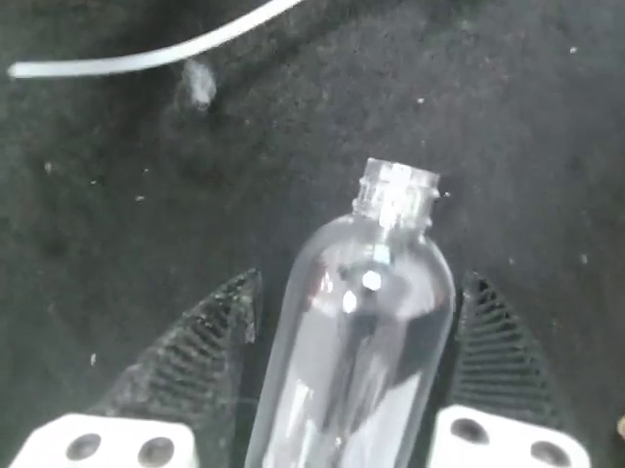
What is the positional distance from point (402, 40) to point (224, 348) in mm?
93

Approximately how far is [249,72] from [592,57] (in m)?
0.10

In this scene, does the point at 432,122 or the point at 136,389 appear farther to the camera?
the point at 432,122

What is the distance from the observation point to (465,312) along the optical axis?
111 millimetres

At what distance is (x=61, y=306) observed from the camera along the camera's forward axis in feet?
0.43

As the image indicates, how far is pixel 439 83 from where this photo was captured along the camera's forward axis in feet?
0.41

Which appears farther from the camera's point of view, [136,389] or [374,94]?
[374,94]

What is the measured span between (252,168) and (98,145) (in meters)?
0.04

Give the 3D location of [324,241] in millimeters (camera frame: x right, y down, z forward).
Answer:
(5, 3, 118)

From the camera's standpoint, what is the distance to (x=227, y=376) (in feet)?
0.31

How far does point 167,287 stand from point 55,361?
4.1cm

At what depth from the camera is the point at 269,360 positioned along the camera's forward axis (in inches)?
5.05

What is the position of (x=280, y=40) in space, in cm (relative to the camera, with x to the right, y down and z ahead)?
(-0.7, -5.2, 12.2)

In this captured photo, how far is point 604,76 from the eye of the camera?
125 millimetres

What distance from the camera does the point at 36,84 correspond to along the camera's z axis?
122 millimetres

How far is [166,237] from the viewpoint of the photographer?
12.9 centimetres

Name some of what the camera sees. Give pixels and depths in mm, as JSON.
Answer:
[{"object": "uncapped bottle", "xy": [366, 302], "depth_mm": 106}]
